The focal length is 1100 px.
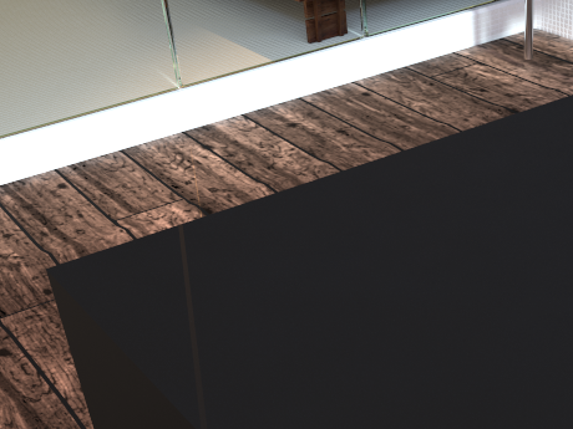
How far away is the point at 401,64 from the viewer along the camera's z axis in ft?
12.6

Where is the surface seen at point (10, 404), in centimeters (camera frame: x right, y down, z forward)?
(-57, 39, 227)

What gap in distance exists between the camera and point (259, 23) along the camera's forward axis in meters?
3.53

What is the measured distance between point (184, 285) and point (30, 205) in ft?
7.10

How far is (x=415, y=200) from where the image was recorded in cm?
116

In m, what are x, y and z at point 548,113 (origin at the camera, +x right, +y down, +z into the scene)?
(0.32, -0.12, 1.34)

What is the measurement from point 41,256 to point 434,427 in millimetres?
2149

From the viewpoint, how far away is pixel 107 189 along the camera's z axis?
3.17m

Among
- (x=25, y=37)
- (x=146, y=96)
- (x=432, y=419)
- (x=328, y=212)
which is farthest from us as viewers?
(x=146, y=96)

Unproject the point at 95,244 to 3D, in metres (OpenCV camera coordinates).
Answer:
(-0.49, 0.08, 2.87)

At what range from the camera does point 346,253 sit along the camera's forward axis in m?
1.07

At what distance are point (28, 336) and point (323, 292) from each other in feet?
5.32

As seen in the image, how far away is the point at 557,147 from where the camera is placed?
4.09ft

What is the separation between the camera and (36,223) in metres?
3.02

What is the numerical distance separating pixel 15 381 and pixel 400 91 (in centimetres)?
178

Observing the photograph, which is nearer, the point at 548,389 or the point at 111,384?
the point at 548,389

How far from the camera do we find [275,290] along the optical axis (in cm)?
102

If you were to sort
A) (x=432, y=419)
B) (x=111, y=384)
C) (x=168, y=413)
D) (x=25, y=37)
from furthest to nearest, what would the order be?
(x=25, y=37) > (x=111, y=384) > (x=168, y=413) > (x=432, y=419)

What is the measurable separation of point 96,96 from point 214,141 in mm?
375

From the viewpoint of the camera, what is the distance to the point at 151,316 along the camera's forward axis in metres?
1.00

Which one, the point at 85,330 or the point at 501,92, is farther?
the point at 501,92

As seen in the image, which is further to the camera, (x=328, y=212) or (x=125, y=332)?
(x=328, y=212)

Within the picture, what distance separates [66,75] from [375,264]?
2.38 meters
